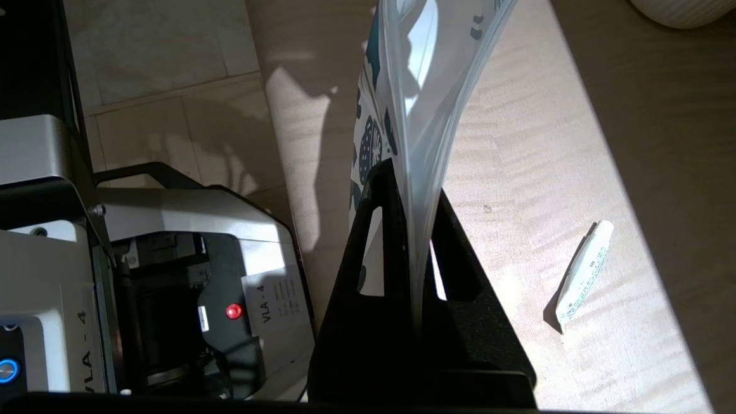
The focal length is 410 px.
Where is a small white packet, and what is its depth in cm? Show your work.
Position in the image: (589, 259)
Endpoints: (558, 322), (607, 222)
Span in the image = sqrt((607 - 558)^2 + (322 - 222)^2) = 111 px
Real span ≈ 7.0 cm
Depth = focal length * real span / span in the image = 410 * 7.0 / 111 = 25.9 cm
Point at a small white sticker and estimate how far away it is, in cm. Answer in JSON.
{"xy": [201, 308], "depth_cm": 69.3}
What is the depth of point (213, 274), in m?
0.712
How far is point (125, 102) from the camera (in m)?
1.029
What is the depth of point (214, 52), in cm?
110.0
